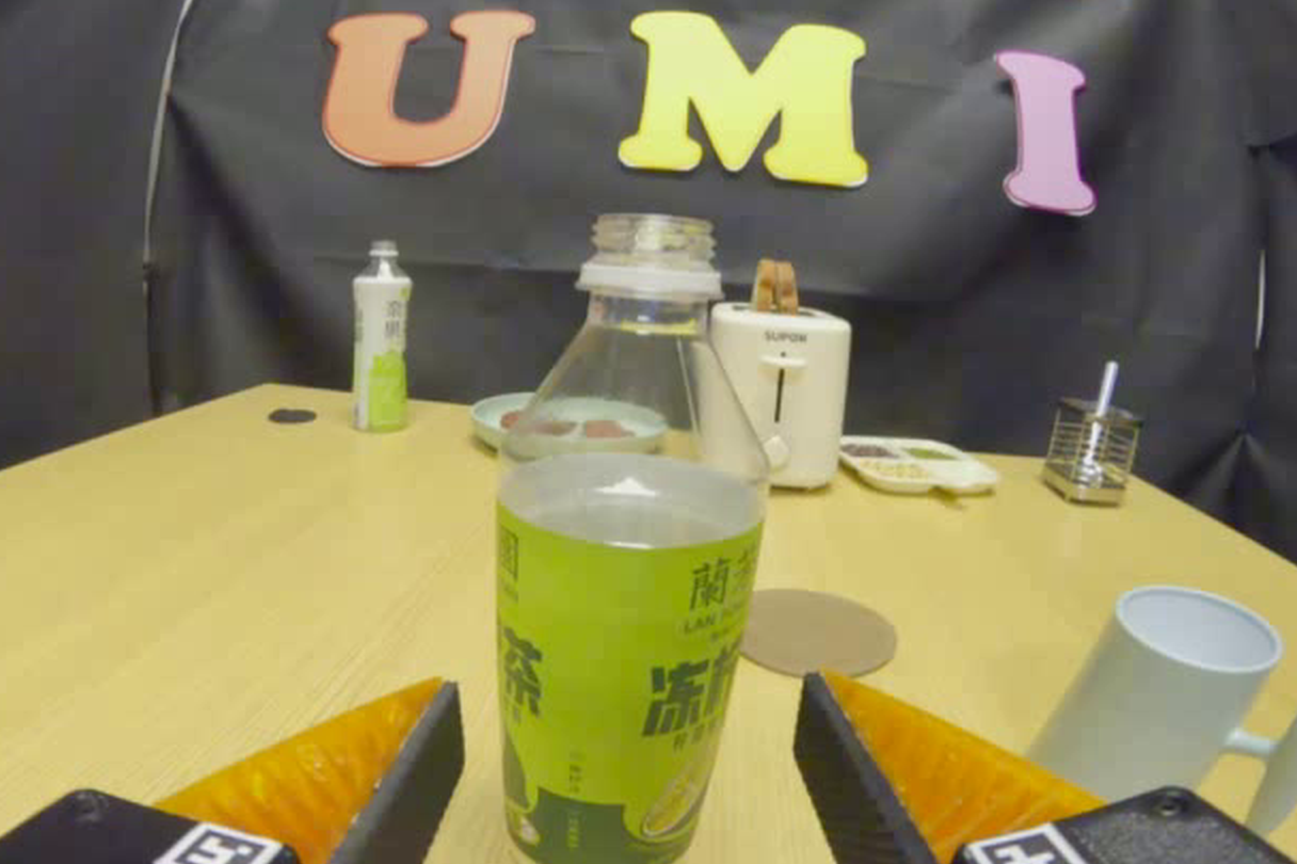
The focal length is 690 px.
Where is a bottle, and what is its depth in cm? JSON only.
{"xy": [634, 470], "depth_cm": 13.9}
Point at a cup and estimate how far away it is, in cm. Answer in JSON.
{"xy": [1157, 705], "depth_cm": 14.5}
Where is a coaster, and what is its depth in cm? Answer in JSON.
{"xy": [815, 630], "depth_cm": 34.7}
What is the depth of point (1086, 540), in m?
0.489
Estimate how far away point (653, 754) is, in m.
0.148
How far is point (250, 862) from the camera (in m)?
0.061
